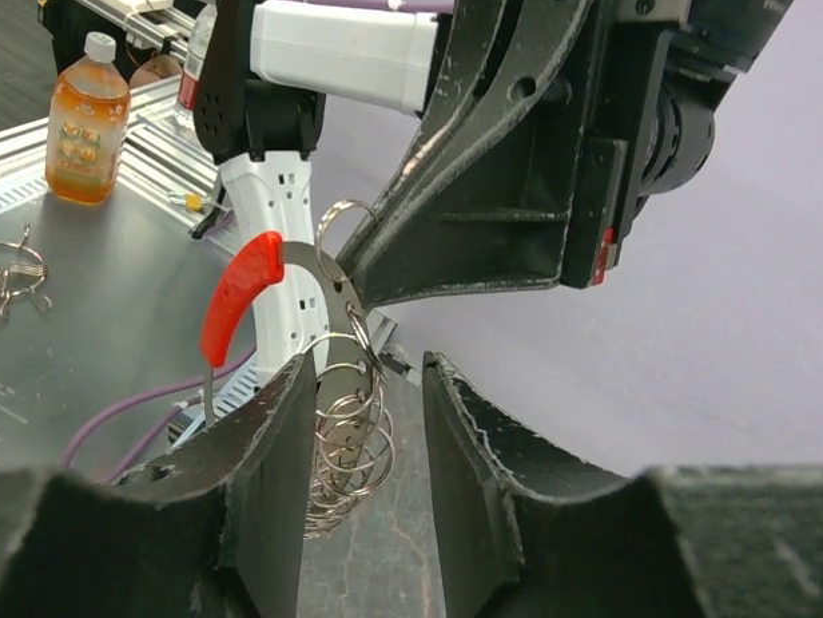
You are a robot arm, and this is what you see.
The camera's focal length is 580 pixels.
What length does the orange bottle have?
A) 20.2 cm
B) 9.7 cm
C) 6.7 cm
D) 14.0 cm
A) 20.2 cm
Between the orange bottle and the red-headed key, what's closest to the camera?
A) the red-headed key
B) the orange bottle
A) the red-headed key
